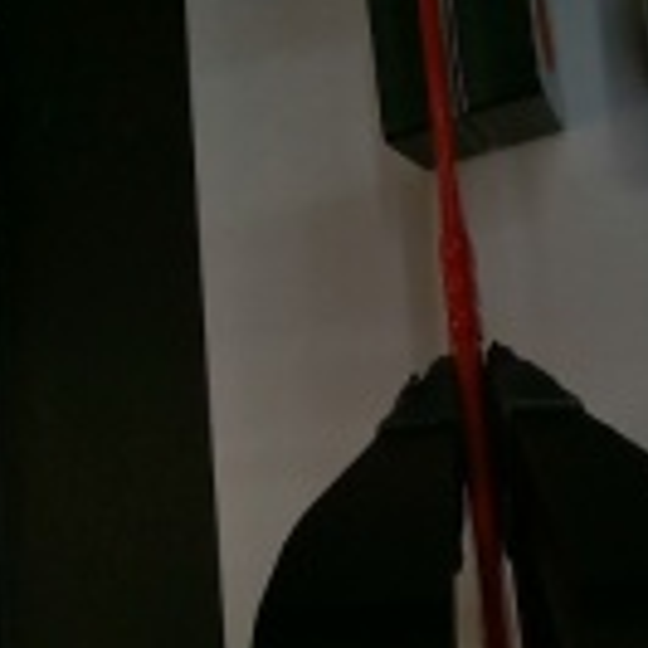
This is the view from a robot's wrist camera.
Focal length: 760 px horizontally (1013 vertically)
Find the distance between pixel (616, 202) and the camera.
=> It's about 0.21 m away.
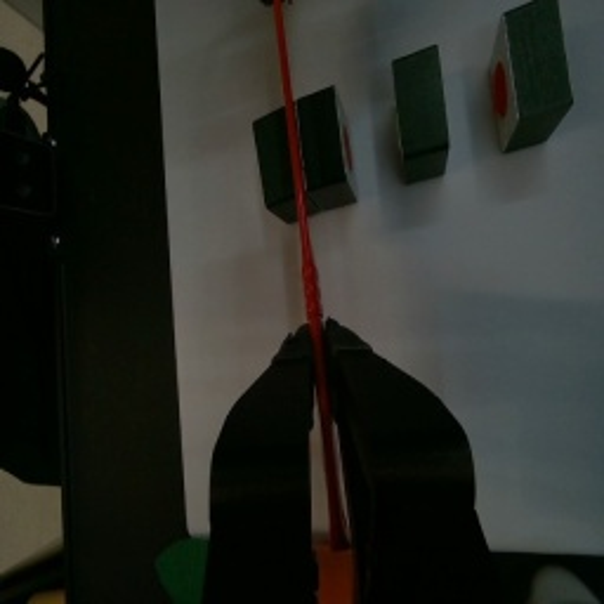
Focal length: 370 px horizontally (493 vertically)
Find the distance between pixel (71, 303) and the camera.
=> It's about 0.29 m away.
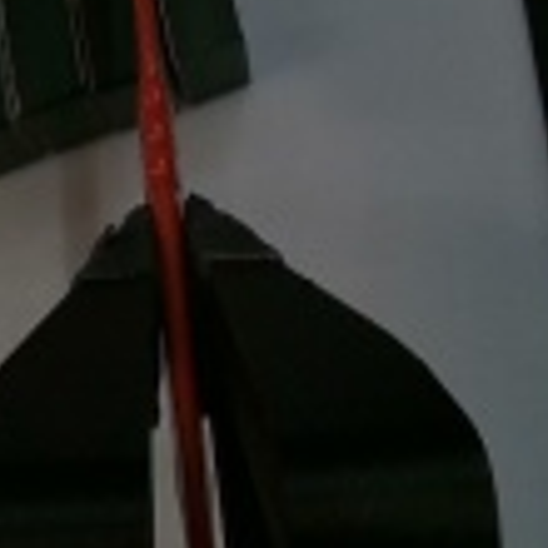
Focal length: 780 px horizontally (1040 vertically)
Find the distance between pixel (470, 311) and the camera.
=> It's about 0.25 m away.
